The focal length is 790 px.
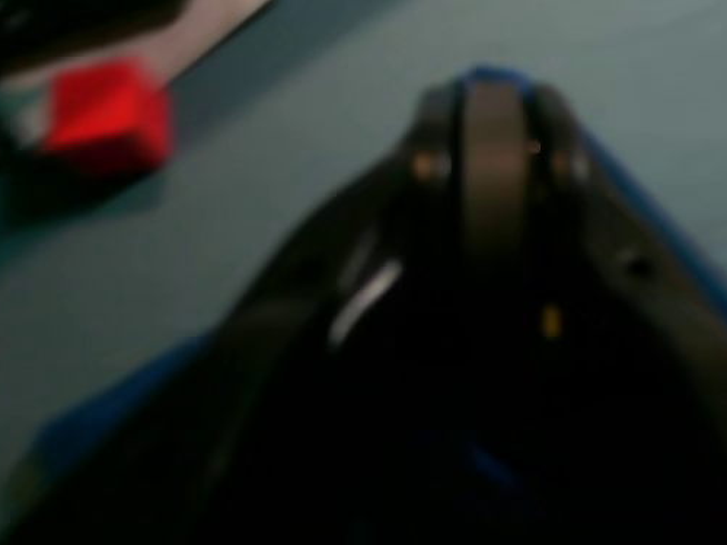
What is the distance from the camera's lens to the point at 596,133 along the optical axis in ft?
0.88

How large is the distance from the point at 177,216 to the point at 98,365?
0.06 meters

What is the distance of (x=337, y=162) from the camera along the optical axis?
285mm

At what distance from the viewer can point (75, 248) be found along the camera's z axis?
0.978 feet

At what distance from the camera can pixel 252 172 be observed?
0.957 feet

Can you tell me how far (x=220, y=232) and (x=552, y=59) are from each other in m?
0.13

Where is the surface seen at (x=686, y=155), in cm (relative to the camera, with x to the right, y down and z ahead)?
(11.1, -4.0, 25.7)

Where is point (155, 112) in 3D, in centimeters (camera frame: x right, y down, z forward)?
(-7.2, -5.8, 29.4)

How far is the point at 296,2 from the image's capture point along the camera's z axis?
1.013 ft

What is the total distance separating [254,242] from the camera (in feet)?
0.93

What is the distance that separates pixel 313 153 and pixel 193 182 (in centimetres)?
4.5

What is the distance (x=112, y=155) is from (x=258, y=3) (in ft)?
0.26

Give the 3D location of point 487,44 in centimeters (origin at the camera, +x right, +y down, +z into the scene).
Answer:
(4.6, -8.5, 28.6)

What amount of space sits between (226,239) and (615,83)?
148 mm

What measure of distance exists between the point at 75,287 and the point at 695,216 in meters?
0.21

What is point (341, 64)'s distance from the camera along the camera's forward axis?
0.974 ft

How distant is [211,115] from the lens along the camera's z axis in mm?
302

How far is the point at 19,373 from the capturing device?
0.947 ft
